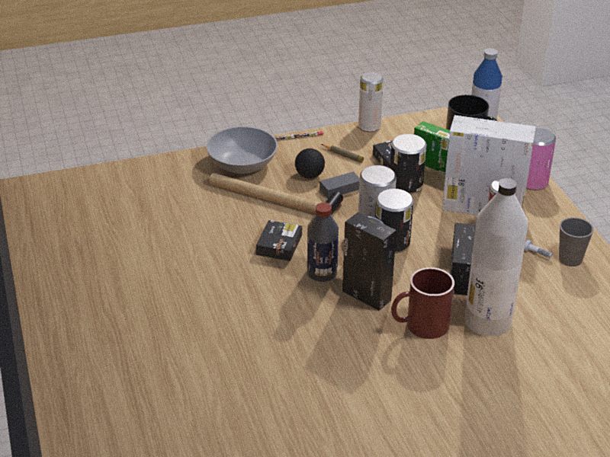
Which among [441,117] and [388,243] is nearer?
[388,243]

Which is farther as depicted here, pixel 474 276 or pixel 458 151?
pixel 458 151

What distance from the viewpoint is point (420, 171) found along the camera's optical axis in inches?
92.71

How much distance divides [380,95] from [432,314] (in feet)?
2.344

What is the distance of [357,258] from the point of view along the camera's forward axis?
2.047 metres

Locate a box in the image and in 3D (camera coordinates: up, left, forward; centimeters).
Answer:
(484, 161), at (13.5, -36.4, 223.9)

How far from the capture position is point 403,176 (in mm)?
2351

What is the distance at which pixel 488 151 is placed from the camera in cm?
222.3

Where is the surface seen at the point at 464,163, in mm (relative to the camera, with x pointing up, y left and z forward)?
(133, -325, 2253)

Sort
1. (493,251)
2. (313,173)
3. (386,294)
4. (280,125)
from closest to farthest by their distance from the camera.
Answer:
(493,251) < (386,294) < (313,173) < (280,125)

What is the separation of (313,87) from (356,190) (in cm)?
216.4

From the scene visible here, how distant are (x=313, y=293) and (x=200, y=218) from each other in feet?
1.090

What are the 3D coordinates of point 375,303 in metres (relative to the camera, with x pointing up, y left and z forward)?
(-0.141, -0.132, 2.074)

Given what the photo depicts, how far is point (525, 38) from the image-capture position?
456.0 centimetres

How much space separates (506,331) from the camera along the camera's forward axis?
2034mm

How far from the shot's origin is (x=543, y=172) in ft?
7.761

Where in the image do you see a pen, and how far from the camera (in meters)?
[299,135], 2.552 meters

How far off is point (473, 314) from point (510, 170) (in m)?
0.368

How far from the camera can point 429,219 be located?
2308 mm
